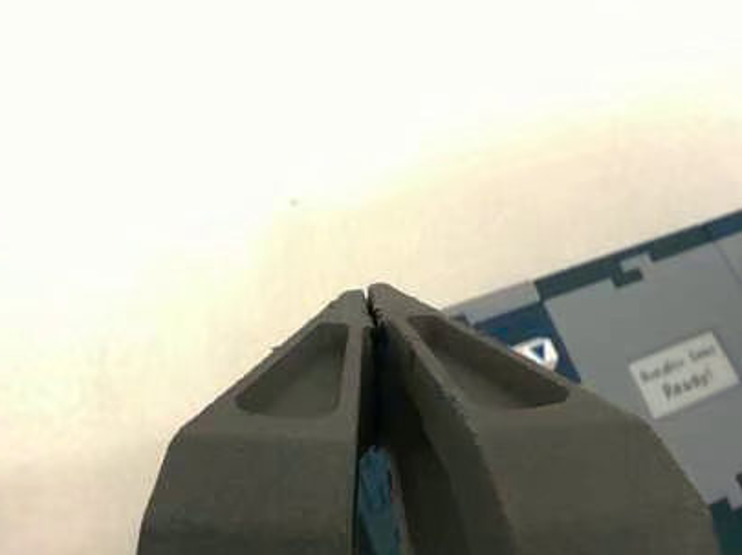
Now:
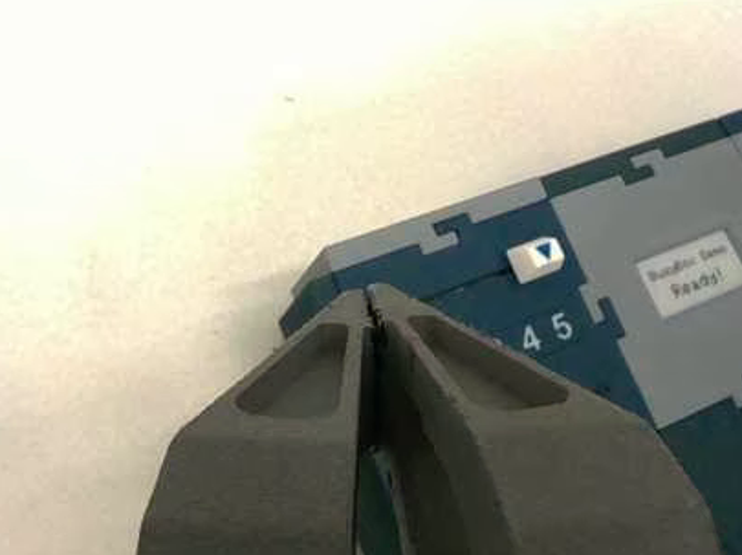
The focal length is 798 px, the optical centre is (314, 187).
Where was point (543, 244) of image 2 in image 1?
[537, 345]
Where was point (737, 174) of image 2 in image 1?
[722, 278]
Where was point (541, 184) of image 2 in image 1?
[534, 286]
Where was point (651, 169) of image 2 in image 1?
[639, 273]
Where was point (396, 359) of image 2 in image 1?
on the gripper
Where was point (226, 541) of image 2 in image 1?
on the gripper
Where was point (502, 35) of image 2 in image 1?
[496, 143]
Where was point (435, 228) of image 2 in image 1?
hidden
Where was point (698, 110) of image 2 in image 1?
[685, 215]
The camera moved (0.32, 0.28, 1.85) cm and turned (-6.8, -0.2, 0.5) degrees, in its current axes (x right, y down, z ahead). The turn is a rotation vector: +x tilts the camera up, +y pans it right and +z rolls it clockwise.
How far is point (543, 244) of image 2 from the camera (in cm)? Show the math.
Same point in image 1: (537, 345)
Lens distortion: small
With the camera's turn undone = (537, 345) rotated by (6.8, 0.2, -0.5) degrees = (537, 247)
Shift in x = 537 − 543 = -6 px, too small to triangulate
Depth ≈ 30.5 cm
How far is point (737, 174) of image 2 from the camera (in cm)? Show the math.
Same point in image 1: (722, 278)
Lens distortion: small
With the camera's turn undone = (722, 278) rotated by (6.8, 0.2, -0.5) degrees = (723, 179)
Shift in x = 723 − 737 = -14 px
Pixels from centre = 723 − 314 = 409 px
Depth = (focal length × move right − pixels from centre × move ahead) / shift = (798 × 0.32 − 409 × 1.85) / (-14) = (255.36 − 756.65) / (-14) = -501.29 / (-14) = 35.8 cm
